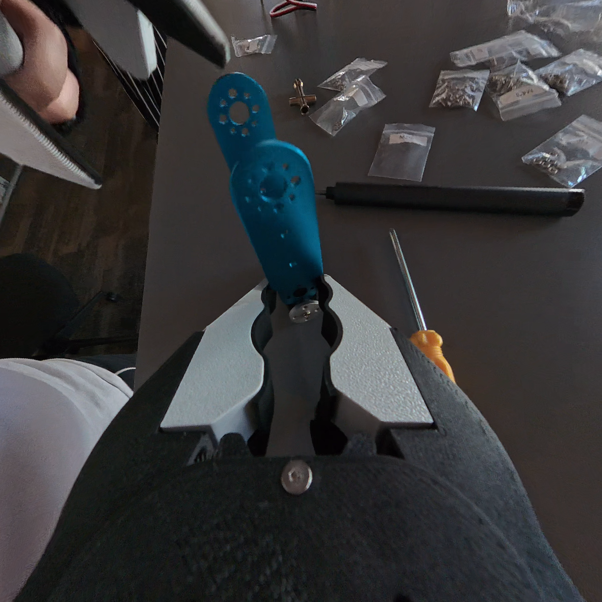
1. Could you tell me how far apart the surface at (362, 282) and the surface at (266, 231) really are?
9.6 centimetres.
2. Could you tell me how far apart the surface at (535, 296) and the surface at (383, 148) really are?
15.8 centimetres.
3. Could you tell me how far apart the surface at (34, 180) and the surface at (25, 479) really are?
301.8 centimetres.
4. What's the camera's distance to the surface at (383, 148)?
21.4 centimetres.
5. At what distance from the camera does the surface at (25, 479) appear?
13.7 centimetres.
